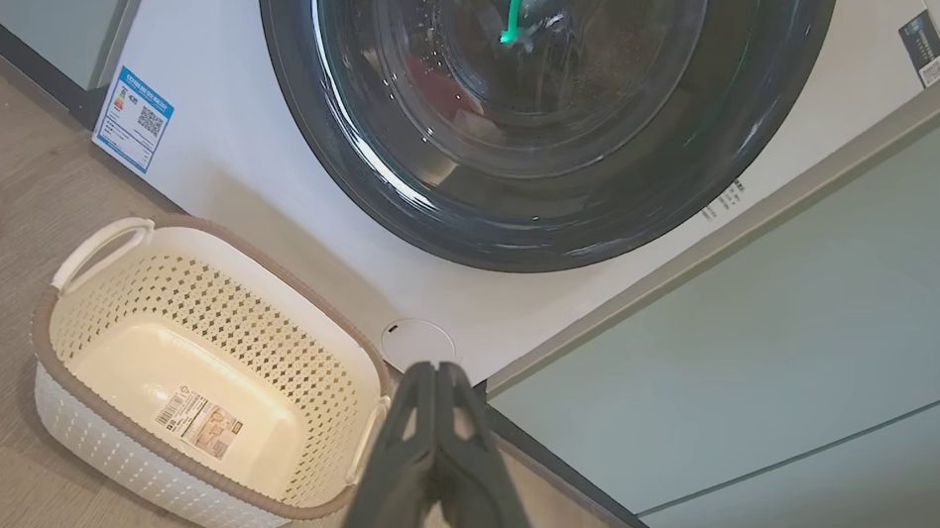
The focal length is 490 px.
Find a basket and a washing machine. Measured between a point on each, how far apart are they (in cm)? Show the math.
Basket: pixel (211, 383), depth: about 57.2 cm
Washing machine: pixel (472, 141), depth: about 53.8 cm
Difference across the image: about 40.8 cm
Depth difference = 57.2 - 53.8 = 3.4 cm
Total distance = sqrt(difference across the image^2 + depth difference^2) = sqrt(40.8^2 + 3.4^2) = 40.9 cm
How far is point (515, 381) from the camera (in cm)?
76.3
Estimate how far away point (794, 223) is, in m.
0.532
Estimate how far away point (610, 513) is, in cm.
104.1
